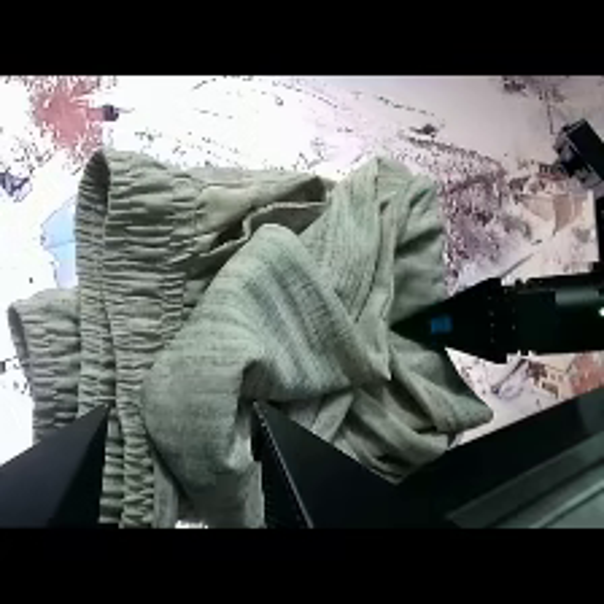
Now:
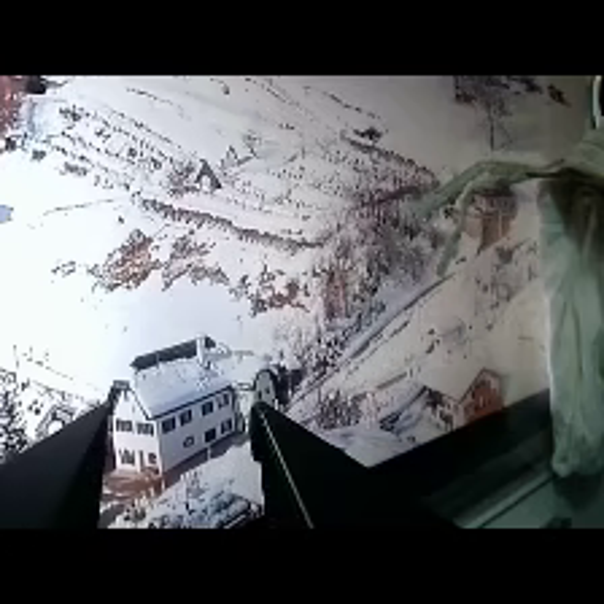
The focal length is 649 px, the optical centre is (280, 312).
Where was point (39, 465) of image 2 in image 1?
on the gripper
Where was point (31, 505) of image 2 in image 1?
on the gripper
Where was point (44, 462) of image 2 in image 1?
on the gripper
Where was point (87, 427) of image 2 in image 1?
on the gripper
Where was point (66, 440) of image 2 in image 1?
on the gripper
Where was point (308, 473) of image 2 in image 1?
on the gripper
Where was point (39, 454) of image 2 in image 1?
on the gripper
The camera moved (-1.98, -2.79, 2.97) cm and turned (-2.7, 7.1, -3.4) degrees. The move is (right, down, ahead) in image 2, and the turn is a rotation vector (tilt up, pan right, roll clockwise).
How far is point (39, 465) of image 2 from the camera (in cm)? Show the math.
In image 1: it moves with the camera, so can't triangulate
Estimated depth ≈ 12.0 cm
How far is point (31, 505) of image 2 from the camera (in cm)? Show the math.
In image 1: it moves with the camera, so can't triangulate
Estimated depth ≈ 10.5 cm
